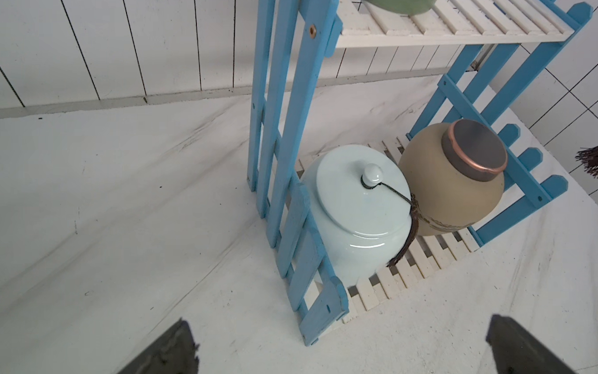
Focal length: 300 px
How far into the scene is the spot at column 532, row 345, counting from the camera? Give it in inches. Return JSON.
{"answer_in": 2.9}

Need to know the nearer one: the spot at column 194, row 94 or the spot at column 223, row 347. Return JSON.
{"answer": "spot at column 223, row 347"}

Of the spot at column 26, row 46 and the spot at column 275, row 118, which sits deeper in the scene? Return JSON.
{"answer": "spot at column 26, row 46"}

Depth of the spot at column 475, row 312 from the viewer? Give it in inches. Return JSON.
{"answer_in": 15.2}

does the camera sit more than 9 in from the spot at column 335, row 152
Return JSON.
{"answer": true}

